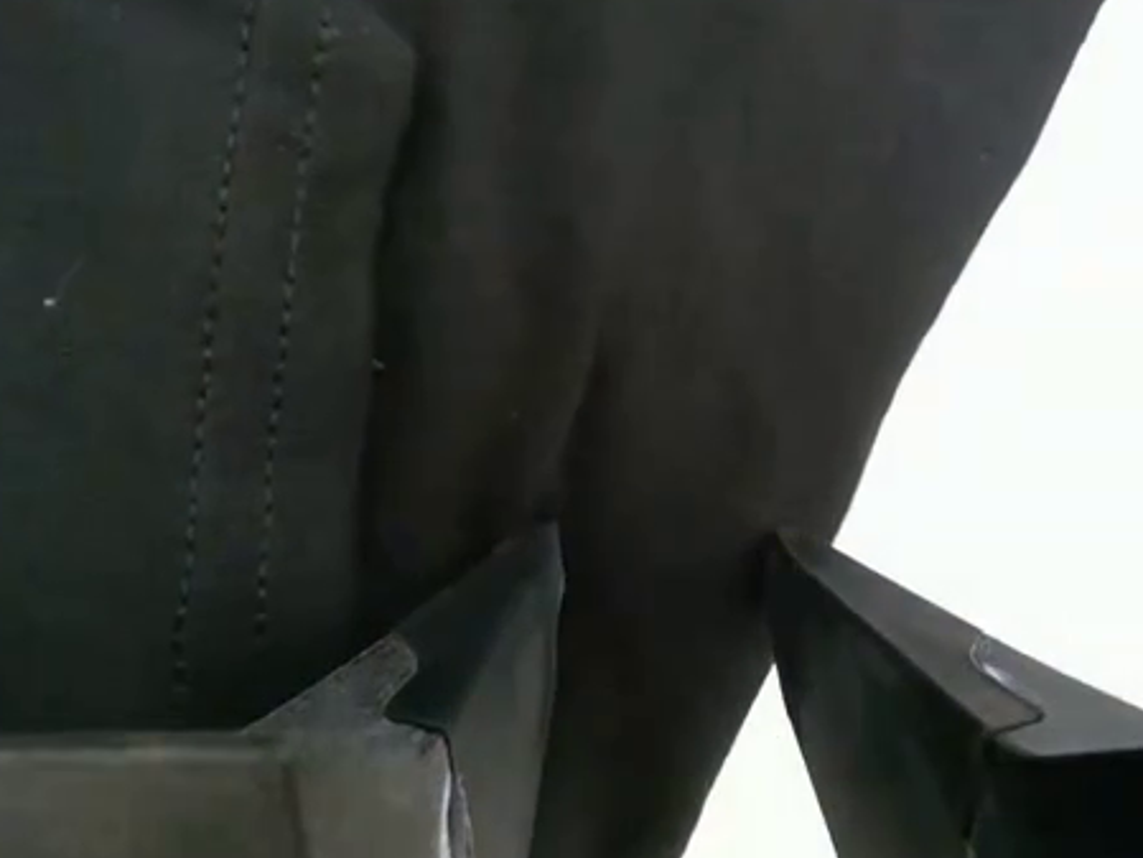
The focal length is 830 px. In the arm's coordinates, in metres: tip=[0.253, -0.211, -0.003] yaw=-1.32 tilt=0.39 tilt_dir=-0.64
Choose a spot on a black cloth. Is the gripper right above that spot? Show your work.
Black cloth: pixel (655, 513)
Spot straight below the gripper: (656, 572)
Error right in the image ≈ 0.000 m
Error up in the image ≈ 0.008 m
Image right, in the arm's axes = (cos(yaw), sin(yaw)) = (cos(-1.32), sin(-1.32)) = (0.248, -0.969)
Image up, in the arm's axes = (-sin(yaw), cos(yaw)) = (0.969, 0.248)
Move = error right · image right + error up · image up = 0.000 · (0.248, -0.969) + 0.008 · (0.969, 0.248) = (0.008, 0.002) m
New position = tip + move = (0.253, -0.211) + (0.008, 0.002) = (0.261, -0.209) m
Length of the move = √(0.008² + 0.002²) = 0.008 m
Lined up (within 0.02 m)? 0.008 < 0.02, so yes
